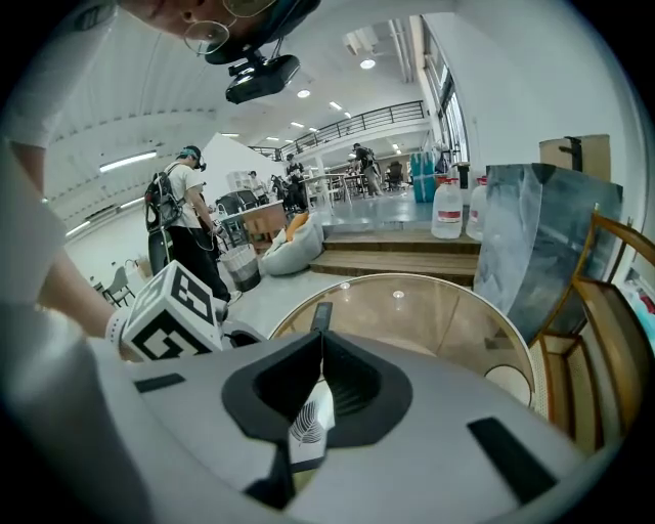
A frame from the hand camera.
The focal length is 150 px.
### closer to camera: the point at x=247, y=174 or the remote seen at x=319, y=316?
the remote seen at x=319, y=316

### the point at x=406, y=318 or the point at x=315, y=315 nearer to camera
the point at x=315, y=315

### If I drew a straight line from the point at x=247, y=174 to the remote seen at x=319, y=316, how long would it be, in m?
~6.0 meters

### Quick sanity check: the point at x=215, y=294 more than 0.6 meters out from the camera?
yes

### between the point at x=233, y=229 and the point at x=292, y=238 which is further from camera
the point at x=233, y=229

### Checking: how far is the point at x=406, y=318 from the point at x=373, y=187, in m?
~4.6 meters

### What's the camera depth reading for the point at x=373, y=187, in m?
~4.3 meters

